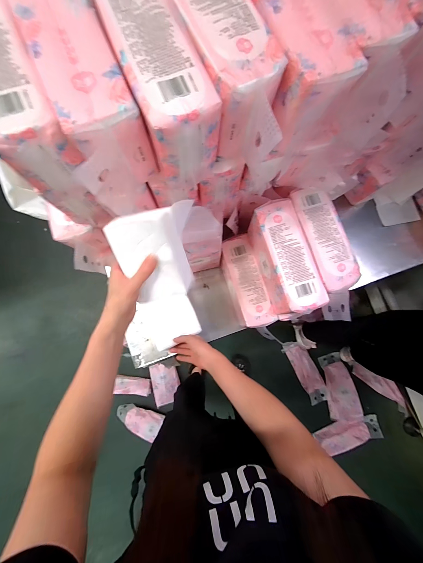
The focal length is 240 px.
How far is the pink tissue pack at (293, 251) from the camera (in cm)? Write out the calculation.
Endpoints: (263, 204), (305, 313)
Physical size ~ 28.1 cm
Size in the image = sqrt((305 - 263)**2 + (313 - 204)**2) = 117 px
Distance = focal length * physical size / size in the image = 240 * 28.1 / 117 = 57.6 cm
